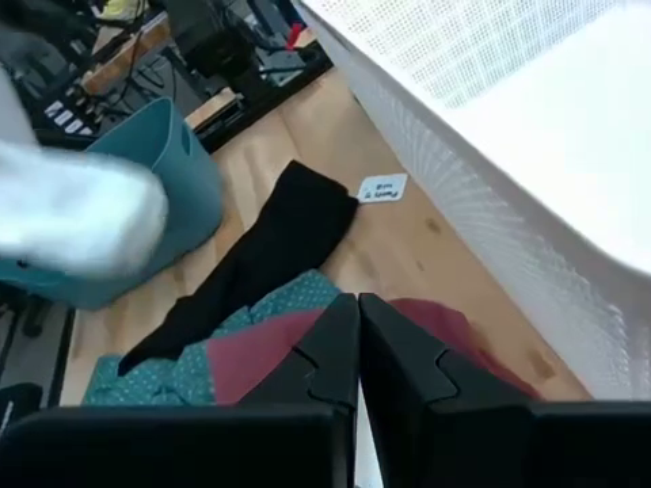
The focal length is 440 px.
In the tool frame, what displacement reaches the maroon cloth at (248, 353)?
left 5.6 cm, down 10.0 cm, forward 13.1 cm

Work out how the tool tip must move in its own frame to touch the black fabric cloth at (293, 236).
left 4.0 cm, down 8.8 cm, forward 30.5 cm

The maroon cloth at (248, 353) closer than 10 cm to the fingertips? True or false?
false

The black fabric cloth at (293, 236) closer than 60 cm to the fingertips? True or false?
true

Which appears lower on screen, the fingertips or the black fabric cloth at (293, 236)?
the fingertips

